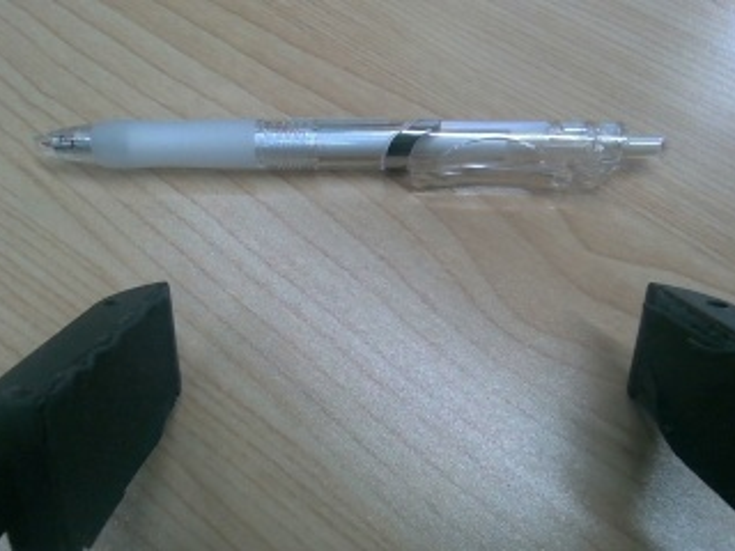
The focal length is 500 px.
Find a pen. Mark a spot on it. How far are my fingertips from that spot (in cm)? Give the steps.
Where the fingertips would meet: pixel (399, 304), depth ≈ 11.2 cm
Pen: pixel (453, 154), depth ≈ 11.6 cm
Ahead = object depth - fingertip depth = 11.6 - 11.2 = 0.4 cm
Right of the fingertips ≈ 1.3 cm
Down from the fingertips ≈ -3.4 cm
Distance = √(ahead² + right² + down²) = √(0.4² + 1.3² + (-3.4)²) = 3.7 cm
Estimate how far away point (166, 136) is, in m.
0.116
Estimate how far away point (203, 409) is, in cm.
9.7
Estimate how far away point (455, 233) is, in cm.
11.5
